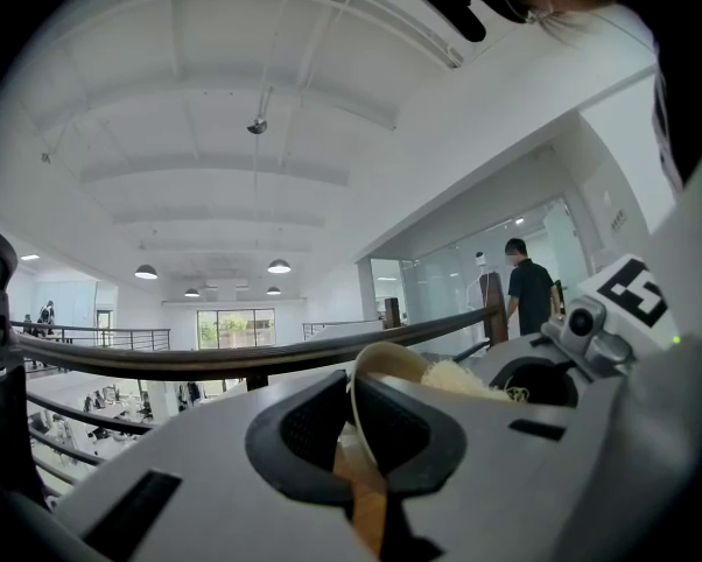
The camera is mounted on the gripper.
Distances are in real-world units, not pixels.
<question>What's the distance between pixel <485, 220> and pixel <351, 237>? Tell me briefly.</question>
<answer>Around 8.6 ft, point to point.</answer>
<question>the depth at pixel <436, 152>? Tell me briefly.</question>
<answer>I'd say 5.3 ft.</answer>
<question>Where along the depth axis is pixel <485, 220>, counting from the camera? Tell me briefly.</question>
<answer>About 9.2 ft.</answer>
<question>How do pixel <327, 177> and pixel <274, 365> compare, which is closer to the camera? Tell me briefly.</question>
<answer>Pixel <274, 365> is nearer.</answer>
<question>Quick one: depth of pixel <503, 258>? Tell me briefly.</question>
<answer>Depth: 8.6 ft.</answer>
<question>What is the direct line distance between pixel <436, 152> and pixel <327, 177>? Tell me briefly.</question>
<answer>Roughly 7.4 ft in a straight line.</answer>
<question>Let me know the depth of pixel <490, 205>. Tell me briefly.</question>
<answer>8.4 ft, roughly.</answer>
